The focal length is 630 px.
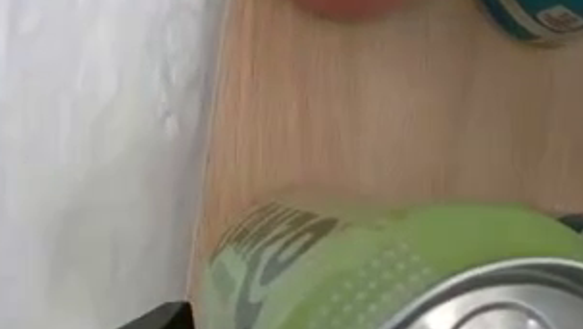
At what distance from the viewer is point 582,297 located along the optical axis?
0.255ft

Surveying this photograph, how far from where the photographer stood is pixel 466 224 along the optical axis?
0.083 metres

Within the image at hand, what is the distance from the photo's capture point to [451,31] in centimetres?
20.1

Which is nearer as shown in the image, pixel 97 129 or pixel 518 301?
pixel 518 301

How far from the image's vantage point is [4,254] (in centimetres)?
21.9

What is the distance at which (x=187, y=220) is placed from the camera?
9.13 inches

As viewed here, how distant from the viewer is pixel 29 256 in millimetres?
221

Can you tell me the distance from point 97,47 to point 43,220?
0.205 feet

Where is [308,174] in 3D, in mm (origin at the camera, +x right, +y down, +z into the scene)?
(6, 3, 192)

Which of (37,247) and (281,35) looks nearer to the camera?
(281,35)

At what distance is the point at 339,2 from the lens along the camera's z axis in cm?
17.9

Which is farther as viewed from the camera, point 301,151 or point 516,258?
point 301,151

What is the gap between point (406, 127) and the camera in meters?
0.199

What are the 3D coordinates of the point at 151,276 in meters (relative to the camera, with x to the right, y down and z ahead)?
(-0.050, 0.041, 0.228)

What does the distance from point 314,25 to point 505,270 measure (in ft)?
0.430

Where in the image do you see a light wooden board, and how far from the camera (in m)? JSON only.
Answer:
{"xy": [376, 99], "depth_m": 0.197}

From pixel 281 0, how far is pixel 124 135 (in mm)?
77
